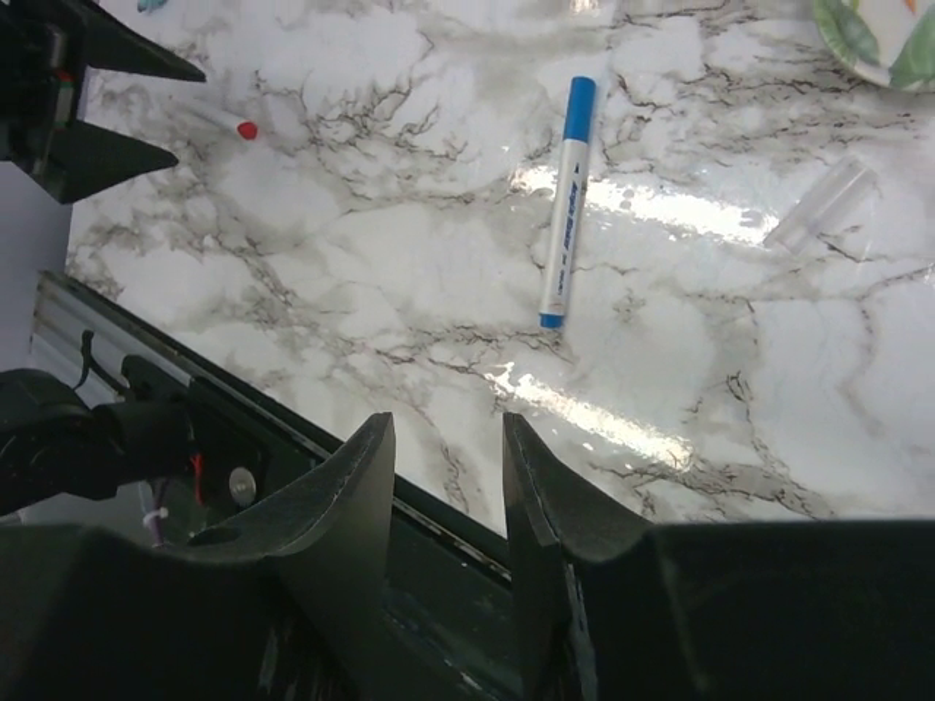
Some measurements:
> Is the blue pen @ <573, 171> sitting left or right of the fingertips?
right
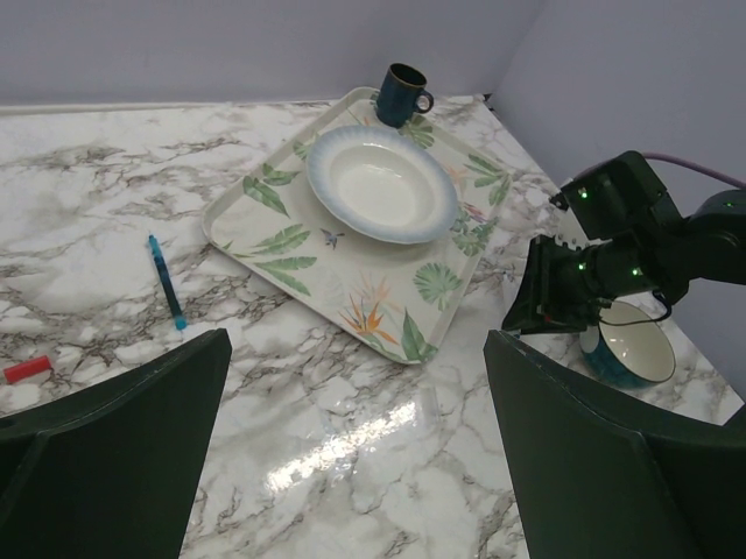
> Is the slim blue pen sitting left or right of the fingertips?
left
